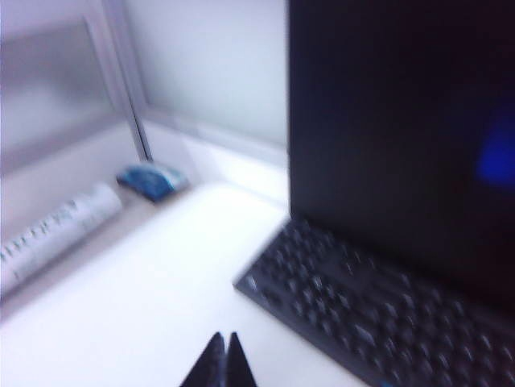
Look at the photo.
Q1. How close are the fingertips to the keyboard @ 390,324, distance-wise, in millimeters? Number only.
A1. 350

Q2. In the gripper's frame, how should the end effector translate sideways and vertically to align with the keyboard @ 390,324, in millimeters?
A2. right 143, down 246

